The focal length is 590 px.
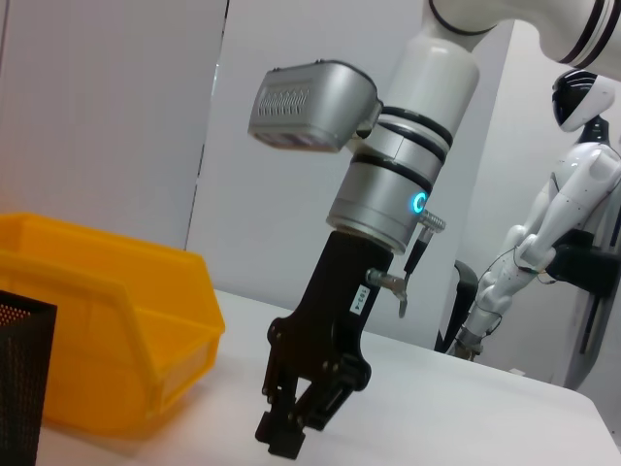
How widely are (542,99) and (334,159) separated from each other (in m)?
1.87

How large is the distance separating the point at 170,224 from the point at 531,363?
213.1cm

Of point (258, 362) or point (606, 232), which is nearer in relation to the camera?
point (258, 362)

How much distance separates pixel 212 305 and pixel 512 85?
2.22 metres

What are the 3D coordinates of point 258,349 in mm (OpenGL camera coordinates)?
(-52, -131, -682)

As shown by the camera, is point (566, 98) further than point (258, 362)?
Yes

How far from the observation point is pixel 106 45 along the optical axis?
0.64 metres

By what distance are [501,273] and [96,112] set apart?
1.58 m

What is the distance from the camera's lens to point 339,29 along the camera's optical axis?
0.84m

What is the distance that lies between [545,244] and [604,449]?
134.1 cm

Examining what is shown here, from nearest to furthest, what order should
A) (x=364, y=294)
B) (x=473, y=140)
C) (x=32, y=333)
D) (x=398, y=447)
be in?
(x=32, y=333), (x=364, y=294), (x=398, y=447), (x=473, y=140)

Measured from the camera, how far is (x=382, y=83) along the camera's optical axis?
843mm

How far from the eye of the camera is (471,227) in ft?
8.36

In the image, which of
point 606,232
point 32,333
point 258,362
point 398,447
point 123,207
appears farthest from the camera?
point 606,232

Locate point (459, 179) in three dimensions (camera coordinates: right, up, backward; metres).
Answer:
(0.221, 0.080, -0.845)

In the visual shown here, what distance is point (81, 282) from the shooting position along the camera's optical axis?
41.0 cm

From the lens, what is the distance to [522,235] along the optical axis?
2133 mm

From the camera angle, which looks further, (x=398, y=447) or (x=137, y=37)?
(x=137, y=37)

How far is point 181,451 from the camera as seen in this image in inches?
17.21

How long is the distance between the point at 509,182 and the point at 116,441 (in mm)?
2320

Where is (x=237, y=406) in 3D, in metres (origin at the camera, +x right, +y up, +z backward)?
(-0.059, -0.152, -0.528)

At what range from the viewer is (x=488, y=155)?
8.185 ft

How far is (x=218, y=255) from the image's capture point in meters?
0.91
